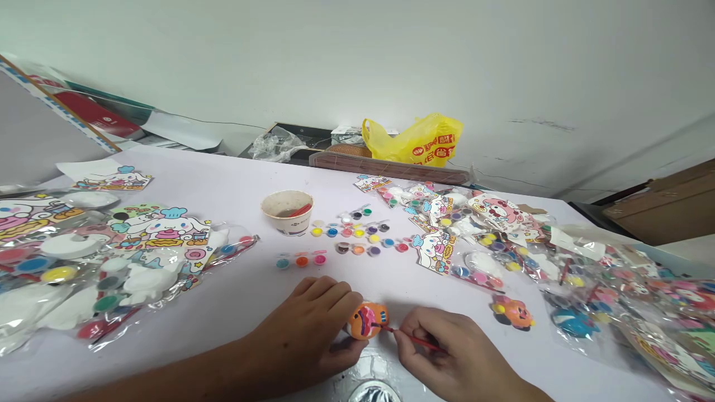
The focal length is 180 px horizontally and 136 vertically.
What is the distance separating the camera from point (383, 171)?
470 mm

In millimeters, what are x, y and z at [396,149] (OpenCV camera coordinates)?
(120, -215, 552)

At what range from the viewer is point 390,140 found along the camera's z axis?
0.555 metres

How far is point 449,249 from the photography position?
32.0cm

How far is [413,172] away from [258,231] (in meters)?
0.393

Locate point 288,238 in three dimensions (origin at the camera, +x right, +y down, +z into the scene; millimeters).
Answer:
(-119, 84, 296)

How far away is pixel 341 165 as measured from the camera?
17.87 inches

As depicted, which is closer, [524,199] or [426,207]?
[426,207]

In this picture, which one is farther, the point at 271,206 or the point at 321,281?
the point at 271,206

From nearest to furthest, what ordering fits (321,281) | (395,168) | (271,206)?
(321,281) < (271,206) < (395,168)

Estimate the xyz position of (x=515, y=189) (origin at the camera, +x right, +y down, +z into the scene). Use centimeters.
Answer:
(109.6, -10.6, 125.4)

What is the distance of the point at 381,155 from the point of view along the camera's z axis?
22.11 inches

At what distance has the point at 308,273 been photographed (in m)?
0.257

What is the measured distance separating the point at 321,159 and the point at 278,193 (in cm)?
20.4

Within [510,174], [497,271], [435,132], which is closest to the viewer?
[497,271]

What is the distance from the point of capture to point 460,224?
0.349 metres

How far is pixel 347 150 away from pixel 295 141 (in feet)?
0.727

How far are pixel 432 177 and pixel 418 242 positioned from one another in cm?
26.4

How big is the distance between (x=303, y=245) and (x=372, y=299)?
0.145 m

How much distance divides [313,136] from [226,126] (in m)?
0.529

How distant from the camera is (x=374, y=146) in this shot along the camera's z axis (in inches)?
22.53

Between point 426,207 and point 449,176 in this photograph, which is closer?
point 426,207

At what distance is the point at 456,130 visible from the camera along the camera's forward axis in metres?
0.548
